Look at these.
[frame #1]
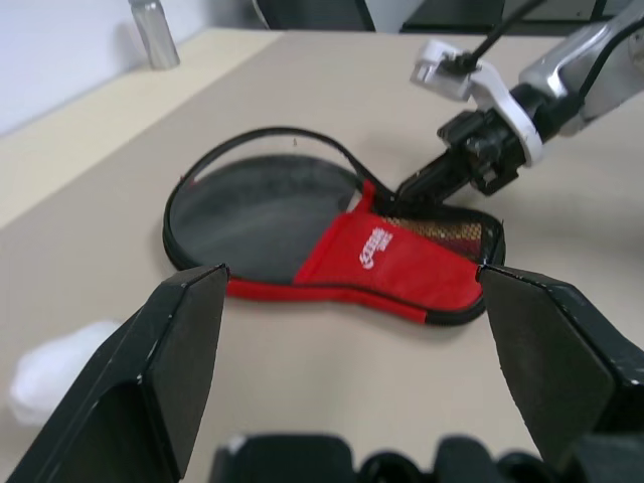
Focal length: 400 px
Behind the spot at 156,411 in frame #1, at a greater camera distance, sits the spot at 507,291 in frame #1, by 0.029m.
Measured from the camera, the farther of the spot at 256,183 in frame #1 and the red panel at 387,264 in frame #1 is the spot at 256,183 in frame #1.
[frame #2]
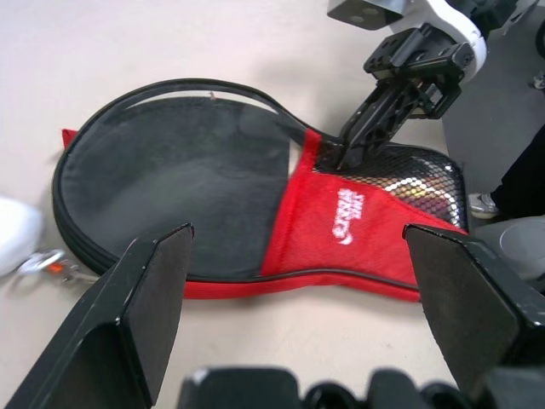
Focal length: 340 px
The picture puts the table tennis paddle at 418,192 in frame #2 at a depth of 0.231m.
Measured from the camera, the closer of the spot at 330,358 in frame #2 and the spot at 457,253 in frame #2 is the spot at 457,253 in frame #2.
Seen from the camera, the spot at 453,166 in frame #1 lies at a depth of 0.295m.
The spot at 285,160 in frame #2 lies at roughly 0.250m from the camera.
